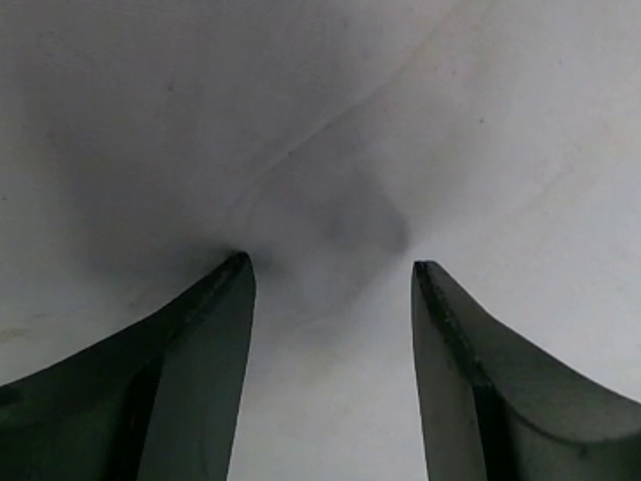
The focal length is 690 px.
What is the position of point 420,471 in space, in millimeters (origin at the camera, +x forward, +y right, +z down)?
(251, 36, 82)

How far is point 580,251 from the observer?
0.641 feet

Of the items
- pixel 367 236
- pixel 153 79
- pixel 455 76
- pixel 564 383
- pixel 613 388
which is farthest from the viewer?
pixel 613 388

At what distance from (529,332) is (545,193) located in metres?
0.059

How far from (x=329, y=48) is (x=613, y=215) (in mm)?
109

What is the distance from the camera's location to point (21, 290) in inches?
5.33

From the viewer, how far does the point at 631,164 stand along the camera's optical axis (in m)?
0.176

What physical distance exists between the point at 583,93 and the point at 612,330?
0.111 meters

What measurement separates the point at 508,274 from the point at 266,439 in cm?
8.3

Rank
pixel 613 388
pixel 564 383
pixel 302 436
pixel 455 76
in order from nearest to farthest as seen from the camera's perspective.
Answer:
1. pixel 564 383
2. pixel 455 76
3. pixel 302 436
4. pixel 613 388

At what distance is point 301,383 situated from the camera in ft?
0.618

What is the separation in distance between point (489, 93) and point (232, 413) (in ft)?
0.273

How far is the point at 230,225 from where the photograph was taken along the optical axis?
0.143m

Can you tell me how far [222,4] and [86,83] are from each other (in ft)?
0.084

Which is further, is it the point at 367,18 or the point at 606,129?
the point at 606,129

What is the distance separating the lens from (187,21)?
0.111m

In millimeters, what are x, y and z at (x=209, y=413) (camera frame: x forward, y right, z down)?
(115, -18, 28)

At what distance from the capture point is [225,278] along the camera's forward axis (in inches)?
5.14

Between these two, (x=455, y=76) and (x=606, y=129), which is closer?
(x=455, y=76)

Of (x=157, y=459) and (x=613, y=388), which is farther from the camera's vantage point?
(x=613, y=388)

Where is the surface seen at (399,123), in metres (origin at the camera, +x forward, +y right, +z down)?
(0.140, 0.016, -0.024)

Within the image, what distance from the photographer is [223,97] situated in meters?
0.122

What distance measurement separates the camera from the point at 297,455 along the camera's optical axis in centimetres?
21.2
